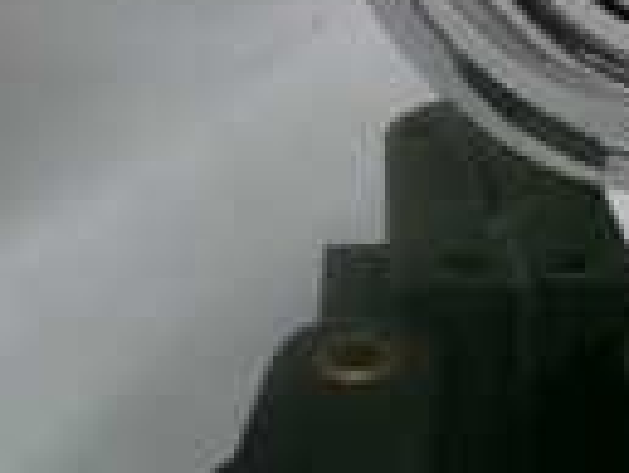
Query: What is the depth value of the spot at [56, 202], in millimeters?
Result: 146
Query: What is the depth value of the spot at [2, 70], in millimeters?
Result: 142
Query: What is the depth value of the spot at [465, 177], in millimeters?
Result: 104
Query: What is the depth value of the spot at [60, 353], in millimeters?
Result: 148
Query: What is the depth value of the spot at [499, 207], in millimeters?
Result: 95
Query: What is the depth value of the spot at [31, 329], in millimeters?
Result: 146
